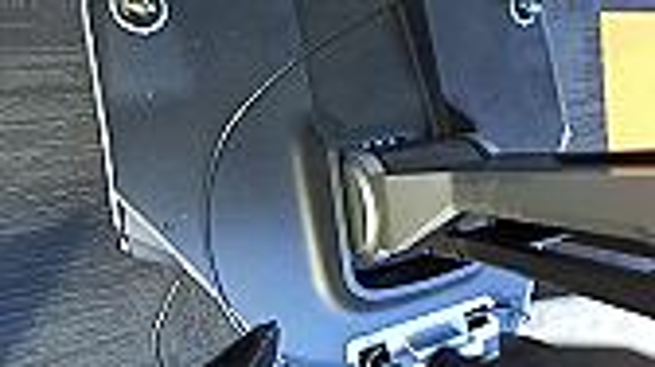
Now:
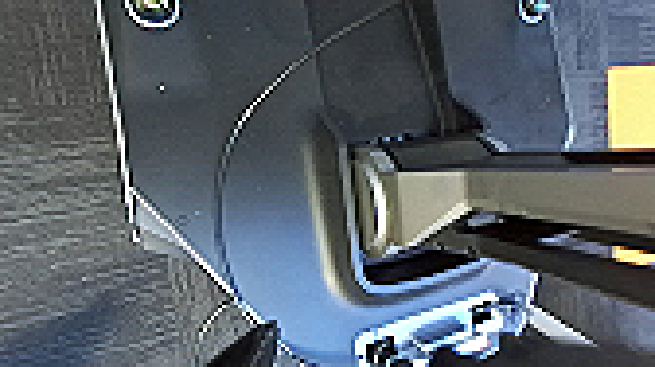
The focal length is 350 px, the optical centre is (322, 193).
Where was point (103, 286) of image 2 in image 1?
[76, 203]
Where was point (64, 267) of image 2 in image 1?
[34, 179]
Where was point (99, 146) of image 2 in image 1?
[72, 55]
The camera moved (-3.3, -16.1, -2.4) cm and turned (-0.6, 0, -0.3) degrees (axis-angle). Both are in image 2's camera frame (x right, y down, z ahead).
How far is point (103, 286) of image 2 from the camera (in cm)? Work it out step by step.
In image 1: (76, 203)
Lens distortion: small
With the camera's turn undone = (76, 203) rotated by (0.6, 0, 0.3) degrees = (76, 198)
Shift in y = 198 - 286 = -88 px
Pixels from centre = 198 - 193 = 5 px
Depth = (focal length * move down - pixels from centre * move ahead) / shift = (350 * (-16.1) - 5 * (-2.4)) / (-88) = (-5635 - (-12)) / (-88) = -5623 / (-88) = 63.9 cm
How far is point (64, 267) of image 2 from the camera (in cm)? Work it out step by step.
In image 1: (34, 179)
Lens distortion: small
With the camera's turn undone = (34, 179) rotated by (0.6, 0, 0.3) degrees = (34, 174)
Shift in y = 174 - 267 = -93 px
Pixels from centre = 174 - 193 = -19 px
Depth = (focal length * move down - pixels from centre * move ahead) / shift = (350 * (-16.1) - (-19) * (-2.4)) / (-93) = (-5635 - 45.6) / (-93) = -5680.6 / (-93) = 61.1 cm
